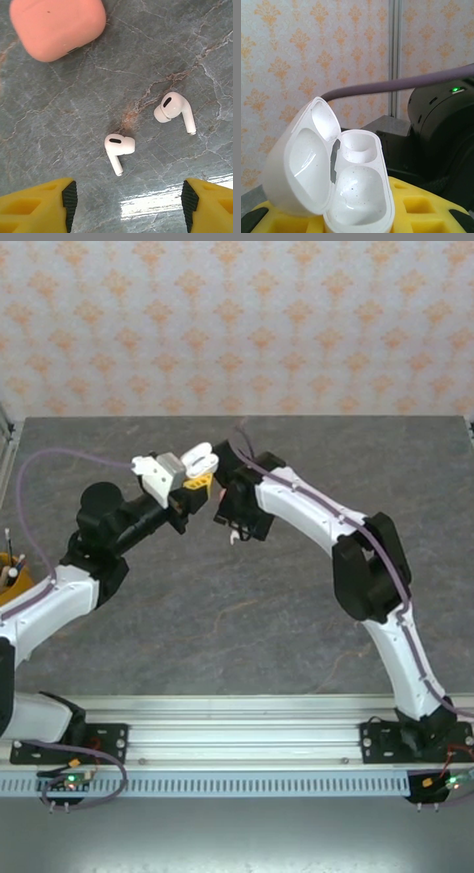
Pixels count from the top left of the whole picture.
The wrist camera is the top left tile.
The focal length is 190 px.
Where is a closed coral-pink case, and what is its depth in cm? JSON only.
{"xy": [58, 24], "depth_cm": 11.5}
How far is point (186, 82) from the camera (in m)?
0.127
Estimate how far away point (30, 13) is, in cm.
11.6
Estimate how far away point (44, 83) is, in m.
0.146
